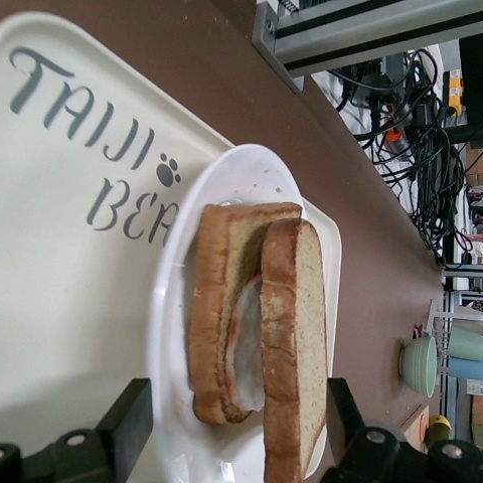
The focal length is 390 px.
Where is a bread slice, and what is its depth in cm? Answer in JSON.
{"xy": [232, 230], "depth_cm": 20.2}
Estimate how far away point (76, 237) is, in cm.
18.6
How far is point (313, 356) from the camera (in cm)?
20.8
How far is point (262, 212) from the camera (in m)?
0.225
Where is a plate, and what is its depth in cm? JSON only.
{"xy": [198, 452], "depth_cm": 19.3}
